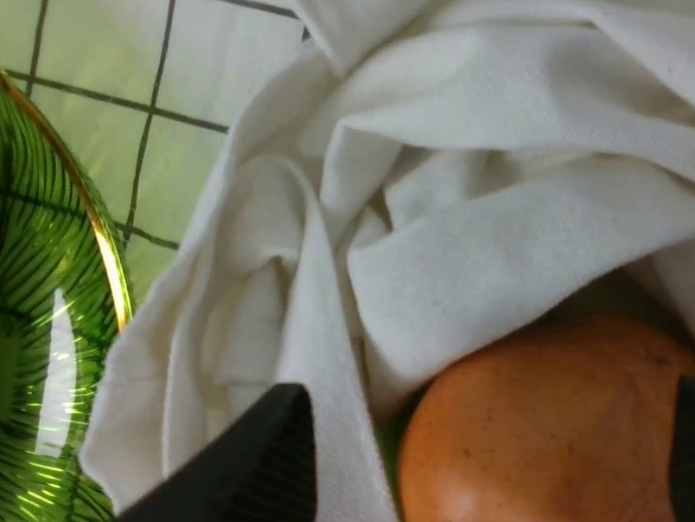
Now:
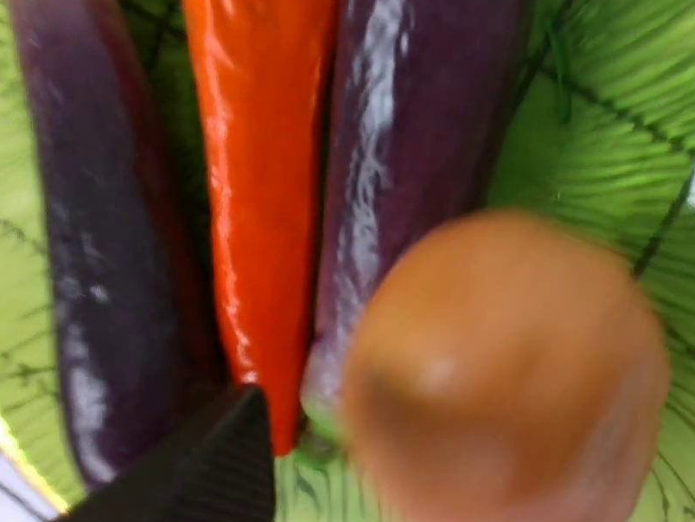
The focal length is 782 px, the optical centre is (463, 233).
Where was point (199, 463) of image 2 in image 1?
on the gripper
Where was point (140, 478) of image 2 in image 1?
on the gripper
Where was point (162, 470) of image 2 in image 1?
on the gripper
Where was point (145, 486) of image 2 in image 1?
on the gripper
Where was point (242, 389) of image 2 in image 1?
on the gripper
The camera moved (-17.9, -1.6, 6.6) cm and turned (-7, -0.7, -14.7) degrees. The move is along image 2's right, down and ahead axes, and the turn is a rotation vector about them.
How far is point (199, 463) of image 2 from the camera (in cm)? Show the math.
Match in image 1: it moves with the camera, so can't triangulate
Depth: about 9.2 cm
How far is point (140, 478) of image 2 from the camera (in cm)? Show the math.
Match in image 1: it moves with the camera, so can't triangulate
Depth: about 8.8 cm
